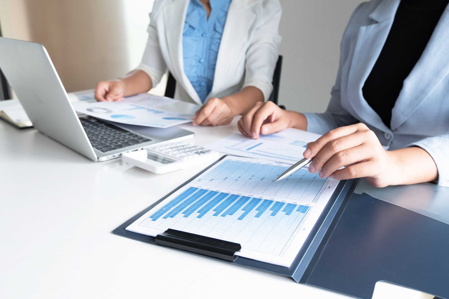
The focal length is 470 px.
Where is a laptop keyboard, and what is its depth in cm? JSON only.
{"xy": [110, 135], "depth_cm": 87.6}
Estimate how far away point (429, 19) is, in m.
0.985
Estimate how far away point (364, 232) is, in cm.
57.2
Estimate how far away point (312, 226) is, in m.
0.573
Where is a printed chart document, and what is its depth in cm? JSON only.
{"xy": [244, 208], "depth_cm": 61.2}
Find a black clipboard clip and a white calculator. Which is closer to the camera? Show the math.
Black clipboard clip: at (199, 244), depth: about 53.7 cm
White calculator: at (169, 157), depth: about 75.9 cm
Comparison: 53.7 < 75.9
Closer: black clipboard clip
